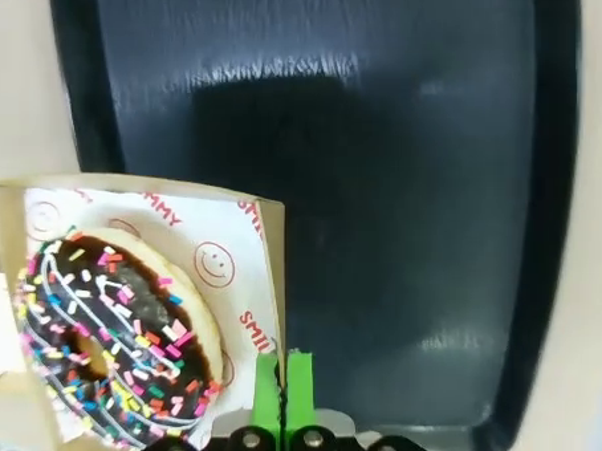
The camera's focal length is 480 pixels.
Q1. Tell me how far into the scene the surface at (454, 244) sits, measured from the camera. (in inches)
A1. about 11.2 in

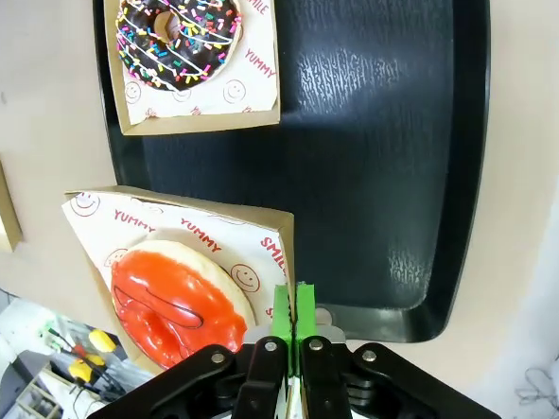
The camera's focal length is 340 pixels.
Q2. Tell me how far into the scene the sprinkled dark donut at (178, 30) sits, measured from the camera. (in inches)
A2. about 8.1 in

